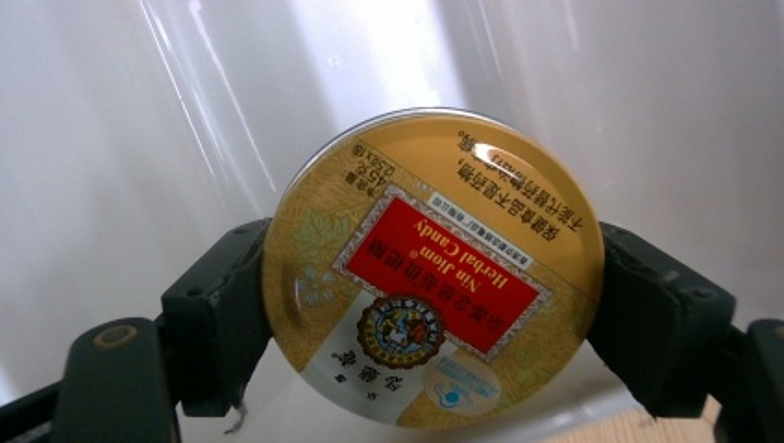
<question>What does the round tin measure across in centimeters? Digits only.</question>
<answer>6.4</answer>
